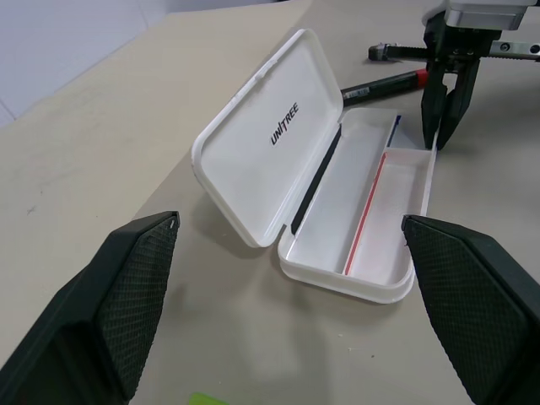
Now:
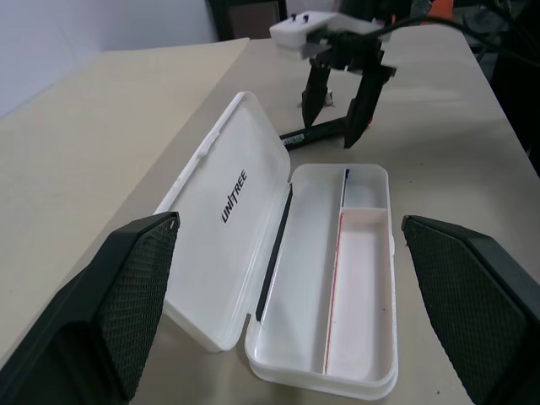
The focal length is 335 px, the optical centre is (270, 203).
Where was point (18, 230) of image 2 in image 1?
[90, 161]
